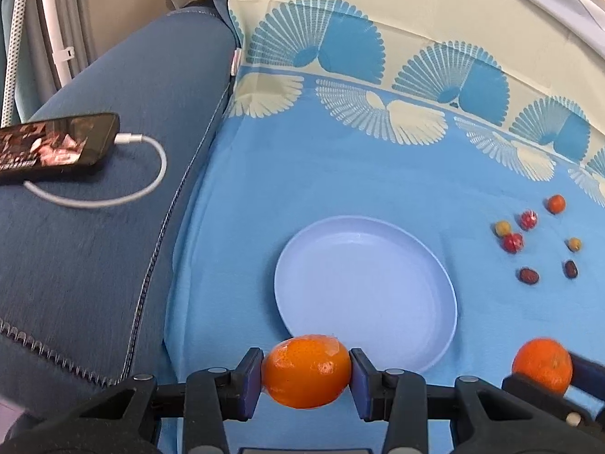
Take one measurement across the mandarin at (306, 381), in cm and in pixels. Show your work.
Actual size: about 3.0 cm
Opposite edges: (306, 335), (306, 408)
Size in the image = 408 - 335 = 73 px
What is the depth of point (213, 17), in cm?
47.1
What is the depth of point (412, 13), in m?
0.47
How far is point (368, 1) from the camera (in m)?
0.46
